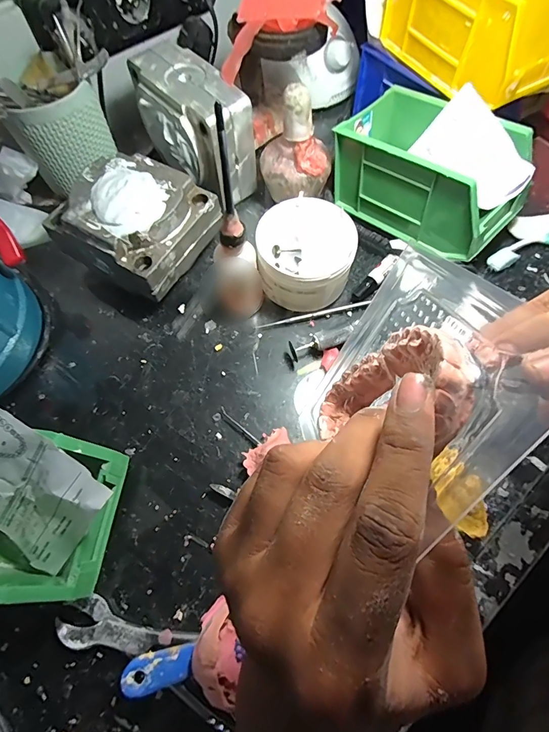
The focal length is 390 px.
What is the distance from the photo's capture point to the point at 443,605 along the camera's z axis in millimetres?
136

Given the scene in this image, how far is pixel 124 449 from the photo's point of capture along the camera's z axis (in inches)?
13.32

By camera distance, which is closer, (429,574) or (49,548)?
(429,574)

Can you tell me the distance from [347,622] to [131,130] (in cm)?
56.9

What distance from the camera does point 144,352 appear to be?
377mm

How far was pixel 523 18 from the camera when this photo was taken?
14.89 inches

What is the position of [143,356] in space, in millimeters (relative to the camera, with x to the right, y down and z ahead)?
(-127, -9, 375)

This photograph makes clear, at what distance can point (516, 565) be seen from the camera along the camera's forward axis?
11.76 inches

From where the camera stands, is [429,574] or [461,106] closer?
[429,574]

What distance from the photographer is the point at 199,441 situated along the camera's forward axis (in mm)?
341

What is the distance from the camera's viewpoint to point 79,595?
26.2 centimetres

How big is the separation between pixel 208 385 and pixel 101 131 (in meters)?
0.300

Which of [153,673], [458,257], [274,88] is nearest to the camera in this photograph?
[153,673]

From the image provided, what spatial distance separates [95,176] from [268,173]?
0.170m

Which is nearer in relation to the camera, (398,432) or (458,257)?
(398,432)

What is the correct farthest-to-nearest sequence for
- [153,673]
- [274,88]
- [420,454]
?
[274,88]
[153,673]
[420,454]

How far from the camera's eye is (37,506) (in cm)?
27.0

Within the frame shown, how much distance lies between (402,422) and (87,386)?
0.321m

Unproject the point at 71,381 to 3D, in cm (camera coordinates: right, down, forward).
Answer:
(-19.1, 1.5, 36.5)

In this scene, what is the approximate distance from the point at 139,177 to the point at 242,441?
0.257 meters

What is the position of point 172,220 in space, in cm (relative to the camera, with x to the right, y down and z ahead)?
(-9.2, -13.2, 35.1)

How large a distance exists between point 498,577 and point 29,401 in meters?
0.419

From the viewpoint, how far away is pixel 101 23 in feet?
1.358
